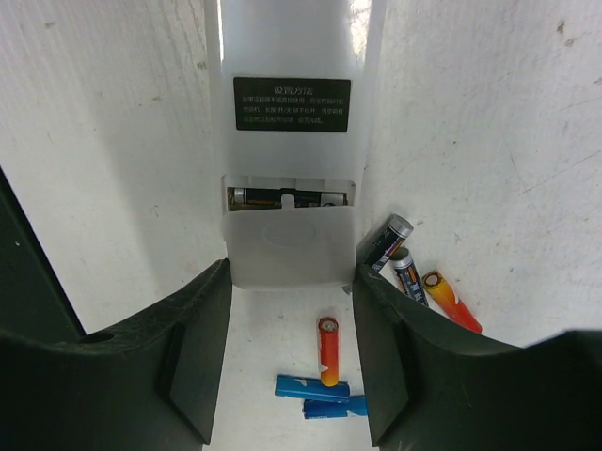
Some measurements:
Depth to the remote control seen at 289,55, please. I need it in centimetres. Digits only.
11.1
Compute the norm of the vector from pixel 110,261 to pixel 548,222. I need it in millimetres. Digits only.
200
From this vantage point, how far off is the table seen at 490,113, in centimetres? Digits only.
13.7
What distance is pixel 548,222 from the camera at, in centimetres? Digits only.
16.0
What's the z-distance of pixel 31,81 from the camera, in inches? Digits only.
5.2
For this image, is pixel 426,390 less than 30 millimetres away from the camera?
no
